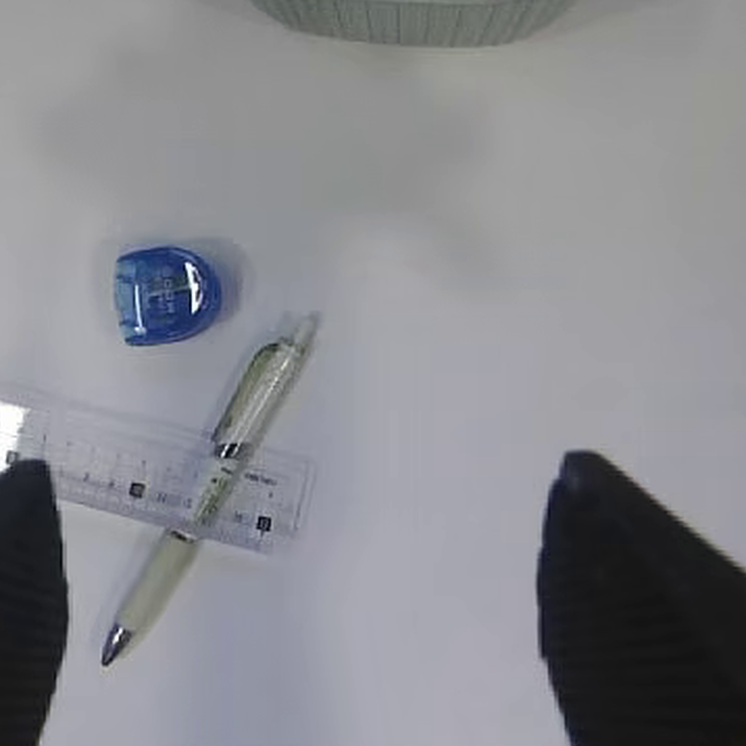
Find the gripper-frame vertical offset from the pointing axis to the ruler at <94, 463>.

Down 15.9 centimetres.

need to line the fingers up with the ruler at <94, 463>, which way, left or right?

Left.

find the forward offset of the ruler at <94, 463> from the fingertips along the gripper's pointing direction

~23.3 centimetres.

